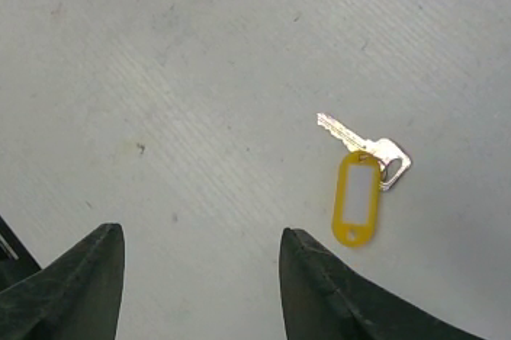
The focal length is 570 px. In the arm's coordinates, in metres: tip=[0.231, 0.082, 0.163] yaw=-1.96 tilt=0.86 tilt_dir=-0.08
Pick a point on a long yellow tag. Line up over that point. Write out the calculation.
Long yellow tag: at (357, 175)
Where the gripper would land: (309, 187)
Error right in the picture ≈ 0.027 m
Error up in the picture ≈ 0.008 m
Picture right, in the arm's axes = (cos(yaw), sin(yaw)) = (cos(-1.96), sin(-1.96)) = (-0.379, -0.925)
Picture up, in the arm's axes = (-sin(yaw), cos(yaw)) = (0.925, -0.379)
Move = error right * picture right + error up * picture up = 0.027 * (-0.379, -0.925) + 0.008 * (0.925, -0.379) = (-0.003, -0.028) m
New position = tip + move = (0.231, 0.082) + (-0.003, -0.028) = (0.228, 0.054) m
Length of the move = sqrt((-0.003)^2 + (-0.028)^2) = 0.028 m
Lined up before moving (within 0.02 m)? 0.028 >= 0.02, so no
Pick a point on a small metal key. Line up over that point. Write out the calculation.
Small metal key: at (381, 148)
Where the gripper would land: (309, 187)
Error right in the picture ≈ 0.037 m
Error up in the picture ≈ 0.021 m
Picture right, in the arm's axes = (cos(yaw), sin(yaw)) = (cos(-1.96), sin(-1.96)) = (-0.379, -0.925)
Picture up, in the arm's axes = (-sin(yaw), cos(yaw)) = (0.925, -0.379)
Move = error right * picture right + error up * picture up = 0.037 * (-0.379, -0.925) + 0.021 * (0.925, -0.379) = (0.005, -0.042) m
New position = tip + move = (0.231, 0.082) + (0.005, -0.042) = (0.236, 0.040) m
Length of the move = sqrt(0.005^2 + (-0.042)^2) = 0.042 m
Lined up before moving (within 0.02 m)? 0.042 >= 0.02, so no
